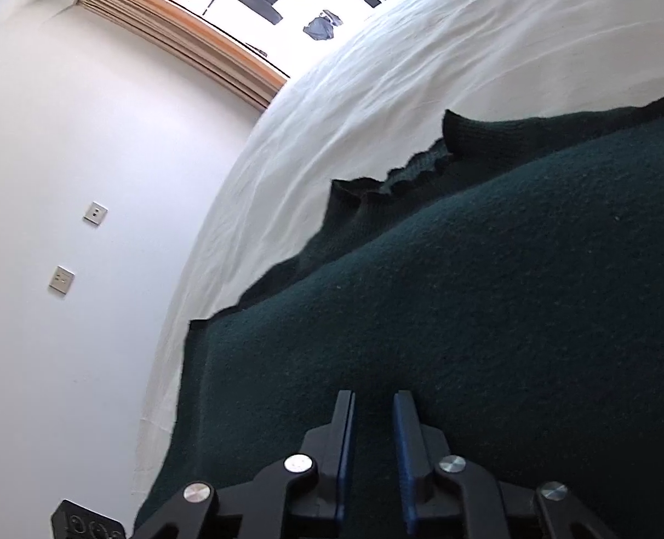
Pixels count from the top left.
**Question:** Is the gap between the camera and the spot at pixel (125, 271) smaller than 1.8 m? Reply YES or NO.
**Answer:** YES

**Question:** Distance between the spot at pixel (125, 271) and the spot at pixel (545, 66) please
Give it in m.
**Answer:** 1.404 m

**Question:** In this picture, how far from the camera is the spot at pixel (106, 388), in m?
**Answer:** 0.948 m

